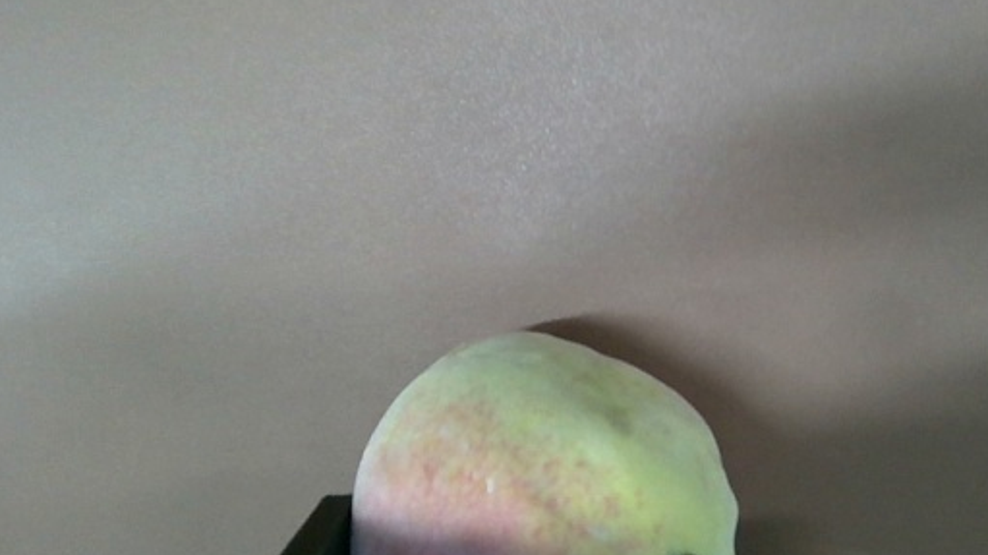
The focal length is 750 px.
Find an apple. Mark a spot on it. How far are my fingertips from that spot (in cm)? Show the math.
Where the fingertips would meet: pixel (528, 530), depth ~ 16.4 cm
Apple: pixel (536, 478), depth ~ 12.6 cm
Forward = object depth - fingertip depth = 12.6 - 16.4 = -3.8 cm
Right of the fingertips ~ 0.4 cm
Down from the fingertips ~ -2.3 cm
Straight-line distance = sqrt(forward**2 + right**2 + down**2) = sqrt((-3.8)**2 + 0.4**2 + (-2.3)**2) = 4.5 cm
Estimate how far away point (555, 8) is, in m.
0.168
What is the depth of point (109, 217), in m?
0.222
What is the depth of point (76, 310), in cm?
23.3
